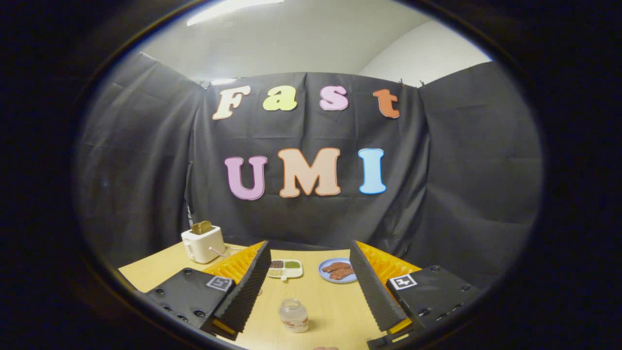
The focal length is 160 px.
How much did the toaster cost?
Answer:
I can't tell the toaster's price from the photo.
How much farther from the camera is the point at <200, 125> than the white toaster at <203, 243>?
Answer:
393 millimeters.
Are the camera and the point at <196, 199> more than 1900 millimeters apart? Yes or no?
Answer:
No.
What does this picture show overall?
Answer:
A fisheye view from a gripper shows a table with food items and a kitchen appliance in front of dark curtains decorated with colorful letters.
please estimate depth for the blue plate at <334, 281>
Answer:
477 millimeters.
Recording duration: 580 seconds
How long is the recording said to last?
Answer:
The recording is said to last 580 seconds.
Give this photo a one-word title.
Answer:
Tabletop
